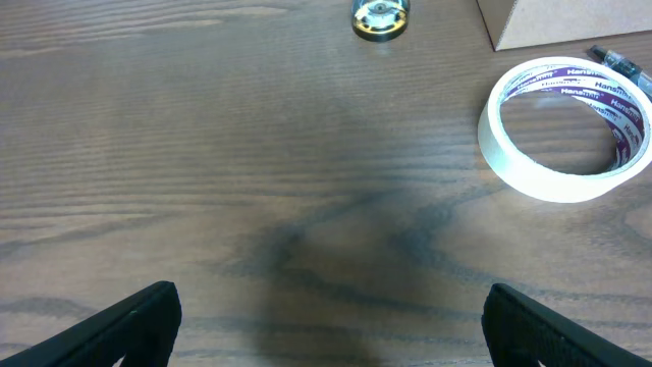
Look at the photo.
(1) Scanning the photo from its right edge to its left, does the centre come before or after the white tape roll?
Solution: After
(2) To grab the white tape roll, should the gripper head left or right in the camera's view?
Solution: Right
